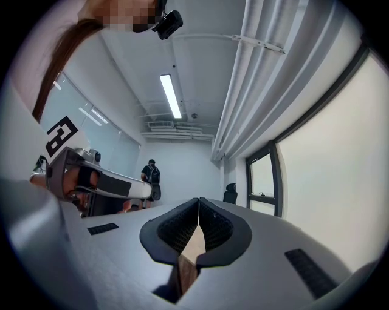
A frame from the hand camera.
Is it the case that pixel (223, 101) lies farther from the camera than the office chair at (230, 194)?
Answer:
Yep.
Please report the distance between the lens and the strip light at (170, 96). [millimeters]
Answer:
1767 millimeters.
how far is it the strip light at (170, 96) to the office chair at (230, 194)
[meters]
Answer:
2.476 meters.
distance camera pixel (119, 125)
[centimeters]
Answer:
213.3 centimeters.
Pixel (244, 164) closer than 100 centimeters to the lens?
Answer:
Nope.
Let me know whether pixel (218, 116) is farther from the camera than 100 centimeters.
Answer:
Yep.
